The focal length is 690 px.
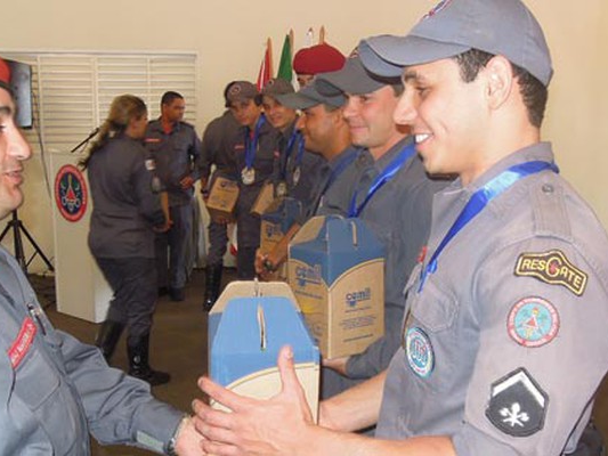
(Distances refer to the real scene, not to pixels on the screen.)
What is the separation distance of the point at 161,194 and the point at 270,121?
2.83 ft

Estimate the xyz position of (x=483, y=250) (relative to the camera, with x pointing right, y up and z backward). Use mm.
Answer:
(261, -32, -996)

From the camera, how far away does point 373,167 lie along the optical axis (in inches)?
80.4

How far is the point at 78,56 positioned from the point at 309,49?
3.09 metres

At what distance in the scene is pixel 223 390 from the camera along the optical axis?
1032 millimetres

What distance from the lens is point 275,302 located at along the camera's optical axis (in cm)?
114

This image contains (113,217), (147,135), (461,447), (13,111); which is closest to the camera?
(461,447)

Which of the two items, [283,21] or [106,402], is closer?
[106,402]

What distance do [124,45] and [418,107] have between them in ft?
17.9

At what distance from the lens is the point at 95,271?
4.93 m

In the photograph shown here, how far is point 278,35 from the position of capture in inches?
247

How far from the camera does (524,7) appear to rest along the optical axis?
1.12m

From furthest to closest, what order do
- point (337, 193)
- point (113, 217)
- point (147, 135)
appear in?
1. point (147, 135)
2. point (113, 217)
3. point (337, 193)

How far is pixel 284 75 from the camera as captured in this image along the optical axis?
588 cm

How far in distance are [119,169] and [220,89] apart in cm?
274

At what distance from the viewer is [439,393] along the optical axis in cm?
106

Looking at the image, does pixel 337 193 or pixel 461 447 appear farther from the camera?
pixel 337 193

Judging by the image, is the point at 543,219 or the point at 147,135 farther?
the point at 147,135

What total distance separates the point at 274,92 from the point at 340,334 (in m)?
2.72

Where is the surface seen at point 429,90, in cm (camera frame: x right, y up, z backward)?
(21, 22, -112)

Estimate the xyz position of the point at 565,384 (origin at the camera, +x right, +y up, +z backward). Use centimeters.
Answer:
(33, -20, -87)

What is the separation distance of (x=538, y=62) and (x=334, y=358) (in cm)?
106

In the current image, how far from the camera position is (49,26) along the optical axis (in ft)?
19.7
